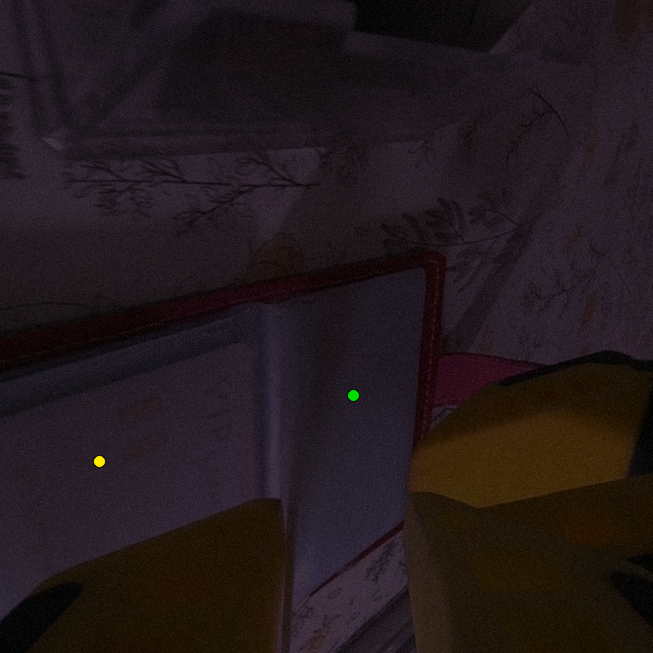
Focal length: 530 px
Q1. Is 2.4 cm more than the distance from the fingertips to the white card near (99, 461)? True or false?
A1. false

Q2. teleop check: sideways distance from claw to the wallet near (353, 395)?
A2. 0.3 cm to the right

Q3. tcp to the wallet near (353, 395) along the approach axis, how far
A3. 6.0 cm

